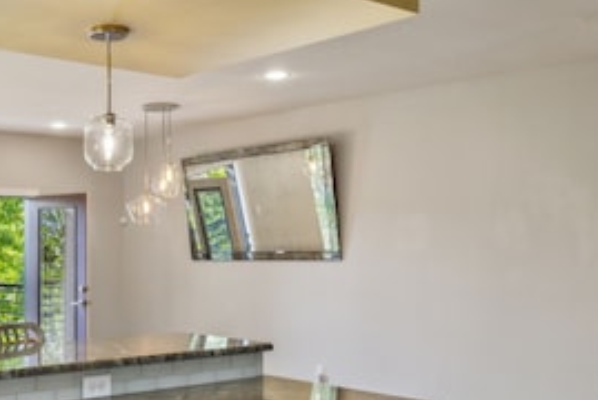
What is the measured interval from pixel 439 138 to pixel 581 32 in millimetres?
1522

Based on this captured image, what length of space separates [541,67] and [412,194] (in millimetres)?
1250

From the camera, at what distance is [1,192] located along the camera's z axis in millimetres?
7421

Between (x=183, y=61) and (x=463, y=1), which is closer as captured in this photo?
(x=183, y=61)

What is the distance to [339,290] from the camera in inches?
264

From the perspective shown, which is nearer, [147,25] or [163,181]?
[147,25]

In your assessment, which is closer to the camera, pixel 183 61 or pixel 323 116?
pixel 183 61

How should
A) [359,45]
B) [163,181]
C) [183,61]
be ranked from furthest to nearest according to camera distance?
[163,181]
[359,45]
[183,61]

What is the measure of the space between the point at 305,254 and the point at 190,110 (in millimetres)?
1583

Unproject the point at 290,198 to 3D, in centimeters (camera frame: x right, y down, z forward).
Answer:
(-10, 0, 698)

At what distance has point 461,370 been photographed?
591 cm

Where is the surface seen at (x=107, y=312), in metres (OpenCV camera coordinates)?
(-2.02, 1.19, 8.23)

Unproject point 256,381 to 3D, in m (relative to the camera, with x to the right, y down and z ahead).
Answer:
(-0.17, 0.73, 3.18)

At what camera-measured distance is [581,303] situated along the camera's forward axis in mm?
5395

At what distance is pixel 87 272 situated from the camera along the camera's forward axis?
8081 millimetres

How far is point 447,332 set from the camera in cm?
600

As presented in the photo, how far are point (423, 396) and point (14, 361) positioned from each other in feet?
13.5

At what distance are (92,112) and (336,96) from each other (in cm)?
199

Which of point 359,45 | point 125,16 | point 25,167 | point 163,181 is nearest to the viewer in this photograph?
point 125,16

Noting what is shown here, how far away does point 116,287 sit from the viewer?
8383mm

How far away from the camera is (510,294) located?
5.71 m

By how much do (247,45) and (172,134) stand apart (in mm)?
5066

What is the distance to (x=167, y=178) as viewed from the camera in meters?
6.16
